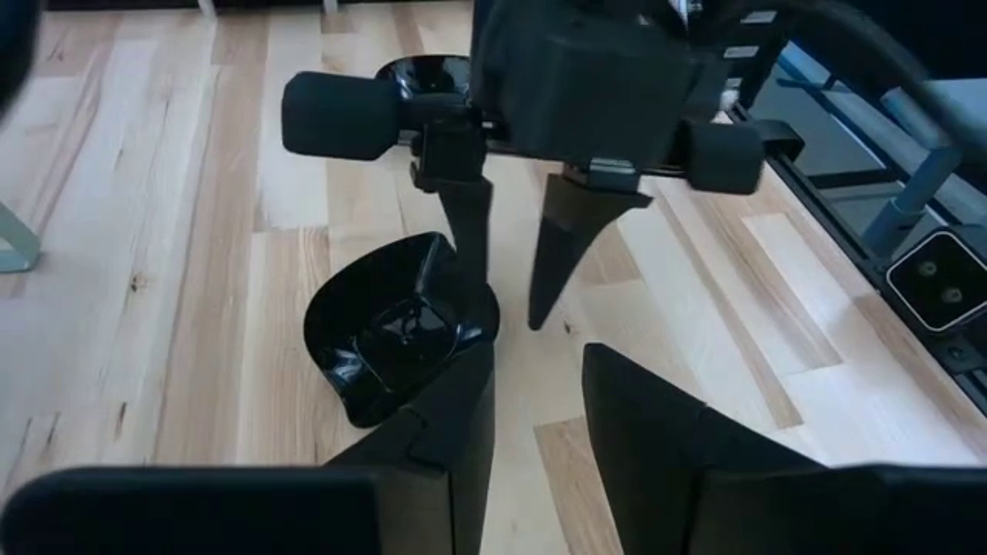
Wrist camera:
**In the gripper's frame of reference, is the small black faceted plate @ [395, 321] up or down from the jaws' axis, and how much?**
down: 4.5 cm

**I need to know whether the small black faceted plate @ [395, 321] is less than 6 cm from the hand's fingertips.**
nope

